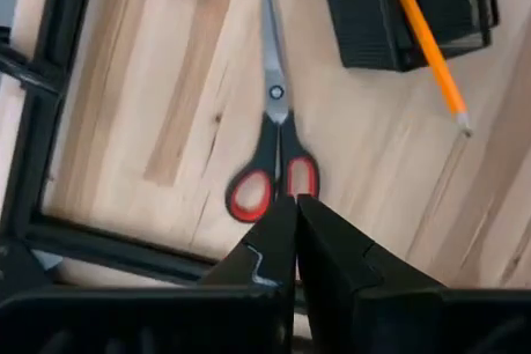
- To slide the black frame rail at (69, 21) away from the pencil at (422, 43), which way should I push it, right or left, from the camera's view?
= left
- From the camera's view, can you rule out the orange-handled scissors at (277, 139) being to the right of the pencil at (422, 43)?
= yes
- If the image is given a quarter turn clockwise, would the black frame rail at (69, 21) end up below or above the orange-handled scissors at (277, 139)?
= above
